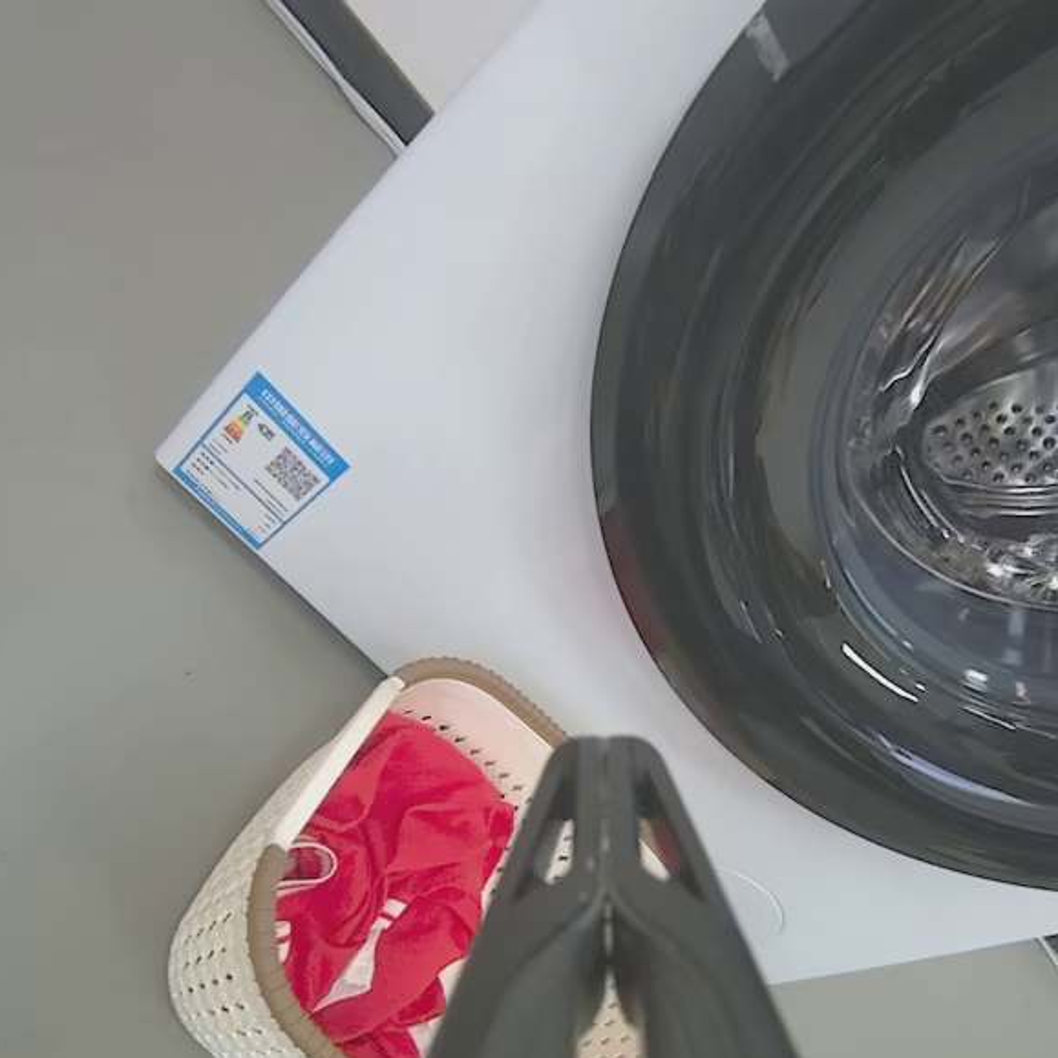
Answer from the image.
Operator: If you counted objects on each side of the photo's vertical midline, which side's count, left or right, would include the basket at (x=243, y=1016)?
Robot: left
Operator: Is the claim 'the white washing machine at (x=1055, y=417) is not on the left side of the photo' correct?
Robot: yes
